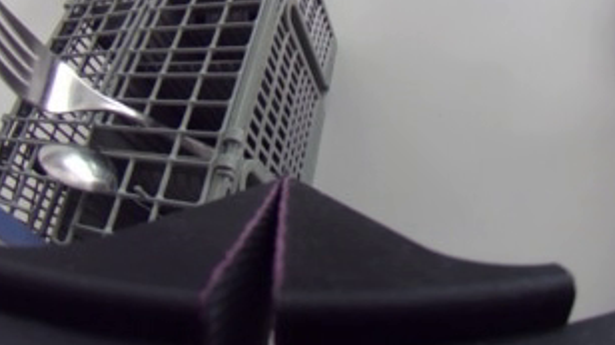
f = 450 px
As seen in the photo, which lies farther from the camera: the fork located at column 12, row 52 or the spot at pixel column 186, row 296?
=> fork located at column 12, row 52
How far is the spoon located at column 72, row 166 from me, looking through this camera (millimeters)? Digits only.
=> 167
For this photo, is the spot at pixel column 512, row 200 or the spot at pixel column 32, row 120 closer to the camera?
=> spot at pixel column 32, row 120
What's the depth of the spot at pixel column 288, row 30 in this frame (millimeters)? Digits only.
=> 233
